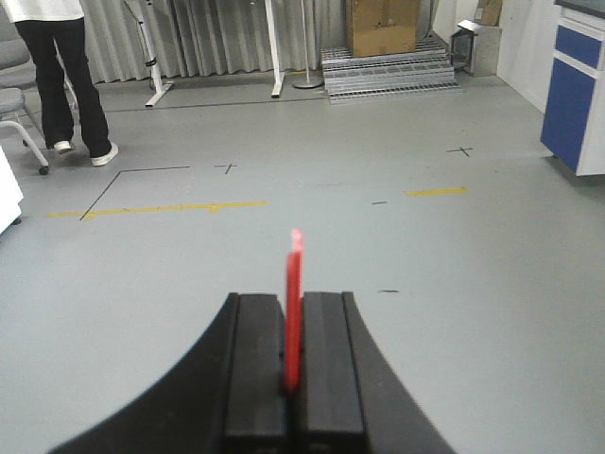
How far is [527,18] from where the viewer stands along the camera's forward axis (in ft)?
9.960

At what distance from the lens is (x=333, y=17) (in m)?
4.094

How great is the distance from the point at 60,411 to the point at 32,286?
0.685 meters

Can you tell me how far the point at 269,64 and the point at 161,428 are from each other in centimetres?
434.9

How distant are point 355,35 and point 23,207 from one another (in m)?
2.538

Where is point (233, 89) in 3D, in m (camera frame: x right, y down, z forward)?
(-0.504, -0.988, 3.956)

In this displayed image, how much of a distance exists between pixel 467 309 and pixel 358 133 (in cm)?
157.6

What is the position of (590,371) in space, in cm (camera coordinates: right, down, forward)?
(79.7, 44.3, 125.4)

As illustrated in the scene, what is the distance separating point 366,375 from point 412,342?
55.00 inches

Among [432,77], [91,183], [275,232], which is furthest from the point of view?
[432,77]

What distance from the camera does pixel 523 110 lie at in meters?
2.923

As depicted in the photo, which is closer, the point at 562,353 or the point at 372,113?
the point at 562,353

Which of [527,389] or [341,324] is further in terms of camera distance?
[527,389]

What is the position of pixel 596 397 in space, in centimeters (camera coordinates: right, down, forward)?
(76.8, 48.6, 118.3)

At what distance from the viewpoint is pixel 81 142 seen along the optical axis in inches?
125.29

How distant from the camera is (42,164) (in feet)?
8.830

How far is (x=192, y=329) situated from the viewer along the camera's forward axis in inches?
60.13

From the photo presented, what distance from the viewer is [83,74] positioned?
2.569 metres

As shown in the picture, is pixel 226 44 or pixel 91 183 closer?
pixel 91 183

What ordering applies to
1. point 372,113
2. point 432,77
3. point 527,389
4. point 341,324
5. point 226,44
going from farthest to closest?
point 226,44
point 432,77
point 372,113
point 527,389
point 341,324

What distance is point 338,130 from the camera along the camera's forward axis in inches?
115.43

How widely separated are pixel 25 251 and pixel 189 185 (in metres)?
0.800

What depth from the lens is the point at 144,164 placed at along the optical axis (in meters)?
2.748
